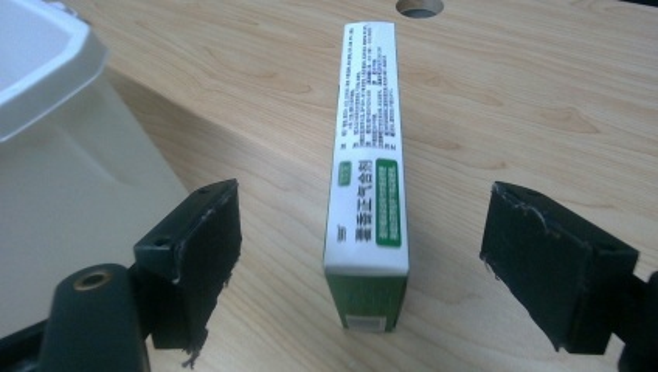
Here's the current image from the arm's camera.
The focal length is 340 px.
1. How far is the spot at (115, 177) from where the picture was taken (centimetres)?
Looks like 16.8 centimetres.
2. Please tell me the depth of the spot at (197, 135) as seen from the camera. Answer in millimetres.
276 millimetres.
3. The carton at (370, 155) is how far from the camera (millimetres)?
Maybe 130 millimetres.
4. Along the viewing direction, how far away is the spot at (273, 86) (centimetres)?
Roughly 30.3 centimetres.
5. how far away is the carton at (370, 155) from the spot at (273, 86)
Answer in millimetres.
Somewhere around 201 millimetres.
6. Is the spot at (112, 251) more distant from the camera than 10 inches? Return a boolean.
False
